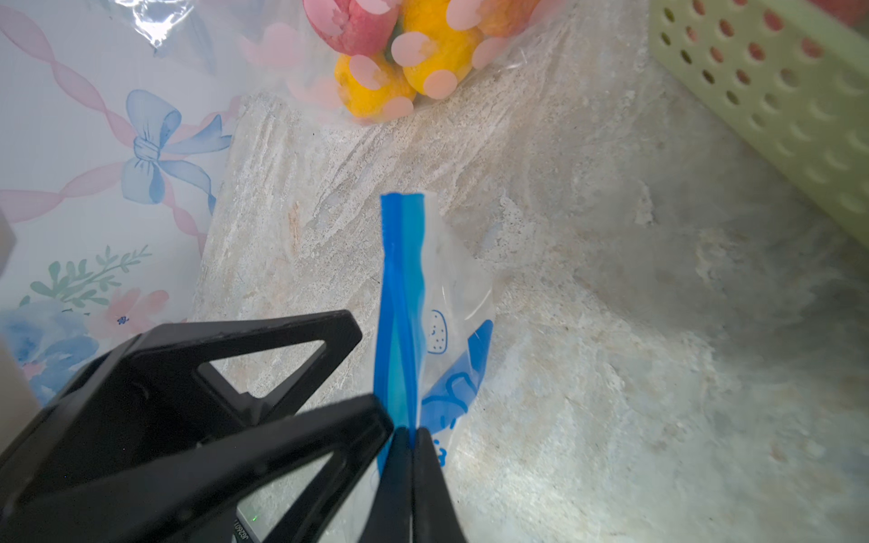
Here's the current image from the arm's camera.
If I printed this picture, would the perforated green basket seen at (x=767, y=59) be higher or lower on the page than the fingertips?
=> Higher
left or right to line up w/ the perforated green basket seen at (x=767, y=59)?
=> Right
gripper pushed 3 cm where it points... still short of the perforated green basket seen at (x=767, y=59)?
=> Yes
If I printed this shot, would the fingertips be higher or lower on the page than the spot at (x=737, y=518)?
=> Higher
